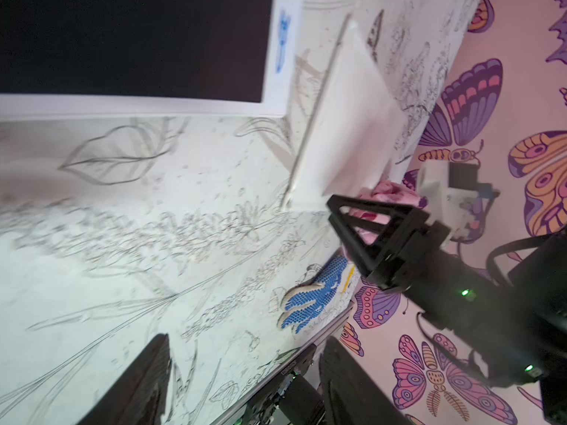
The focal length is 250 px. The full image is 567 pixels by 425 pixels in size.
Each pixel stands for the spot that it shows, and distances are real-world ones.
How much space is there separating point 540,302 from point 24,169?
32.1cm

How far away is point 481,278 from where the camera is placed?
0.251m

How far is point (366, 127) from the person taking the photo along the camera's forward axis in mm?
314

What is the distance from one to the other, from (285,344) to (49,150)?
390 mm

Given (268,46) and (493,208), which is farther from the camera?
(493,208)

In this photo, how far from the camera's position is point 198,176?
148mm

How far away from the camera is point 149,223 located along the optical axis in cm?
13.3

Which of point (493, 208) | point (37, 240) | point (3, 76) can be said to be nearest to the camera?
point (3, 76)

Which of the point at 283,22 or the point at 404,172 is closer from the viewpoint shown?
the point at 283,22

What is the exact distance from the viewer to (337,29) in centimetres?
20.2

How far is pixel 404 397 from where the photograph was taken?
63.1 centimetres

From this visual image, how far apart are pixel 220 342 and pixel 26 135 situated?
22.2cm

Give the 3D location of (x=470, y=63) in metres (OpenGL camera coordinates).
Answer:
(0.351, 0.268, -0.530)

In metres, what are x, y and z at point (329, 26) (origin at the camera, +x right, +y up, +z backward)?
(0.033, 0.131, -0.192)

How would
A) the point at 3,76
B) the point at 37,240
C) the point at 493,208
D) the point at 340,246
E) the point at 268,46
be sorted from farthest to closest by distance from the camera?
the point at 493,208 → the point at 340,246 → the point at 268,46 → the point at 37,240 → the point at 3,76

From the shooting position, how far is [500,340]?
0.752ft

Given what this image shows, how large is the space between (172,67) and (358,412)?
0.464 feet

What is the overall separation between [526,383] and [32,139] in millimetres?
351

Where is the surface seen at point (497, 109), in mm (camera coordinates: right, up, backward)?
(384, 177, -516)

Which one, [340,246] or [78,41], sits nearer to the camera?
[78,41]

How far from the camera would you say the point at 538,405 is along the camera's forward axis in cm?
51.6

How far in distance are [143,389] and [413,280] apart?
236mm

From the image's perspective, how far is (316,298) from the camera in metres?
0.381
